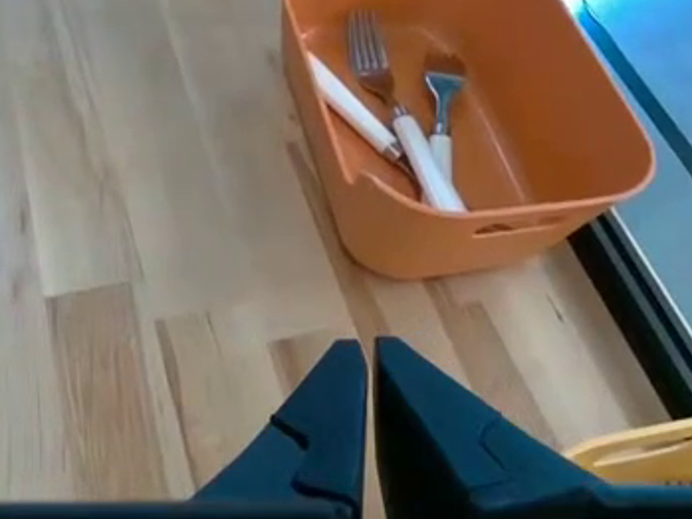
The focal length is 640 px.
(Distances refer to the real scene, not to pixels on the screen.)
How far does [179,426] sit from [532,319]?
0.185 m

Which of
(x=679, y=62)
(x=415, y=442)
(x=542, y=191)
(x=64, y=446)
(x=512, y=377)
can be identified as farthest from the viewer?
(x=679, y=62)

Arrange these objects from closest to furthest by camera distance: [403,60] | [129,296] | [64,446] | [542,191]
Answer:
[64,446]
[129,296]
[542,191]
[403,60]

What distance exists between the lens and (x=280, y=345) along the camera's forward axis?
29.6 centimetres

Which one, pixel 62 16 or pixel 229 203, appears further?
pixel 62 16

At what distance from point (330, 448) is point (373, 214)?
212 mm

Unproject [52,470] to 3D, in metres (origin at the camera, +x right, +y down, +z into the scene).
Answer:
(-0.115, 0.082, 0.244)

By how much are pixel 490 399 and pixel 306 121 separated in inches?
6.72

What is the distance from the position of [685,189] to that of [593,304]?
5.255ft

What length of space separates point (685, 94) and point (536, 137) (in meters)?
1.876

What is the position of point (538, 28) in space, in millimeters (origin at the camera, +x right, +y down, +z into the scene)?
(105, -127, 358)

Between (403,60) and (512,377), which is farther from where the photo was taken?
(403,60)

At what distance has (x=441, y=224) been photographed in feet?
0.862

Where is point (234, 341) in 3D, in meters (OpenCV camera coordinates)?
(-0.051, 0.037, 0.291)

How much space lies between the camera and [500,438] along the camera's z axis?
7.1 cm

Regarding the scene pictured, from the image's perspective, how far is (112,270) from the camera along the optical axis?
0.292 m

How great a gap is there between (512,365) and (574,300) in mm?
58

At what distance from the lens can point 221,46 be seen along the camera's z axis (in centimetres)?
38.3

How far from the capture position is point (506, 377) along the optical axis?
1.040 feet

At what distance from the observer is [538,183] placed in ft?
1.201

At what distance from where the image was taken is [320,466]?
64 millimetres

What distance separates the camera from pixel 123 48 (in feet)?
1.189

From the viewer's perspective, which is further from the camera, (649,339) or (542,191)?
(542,191)
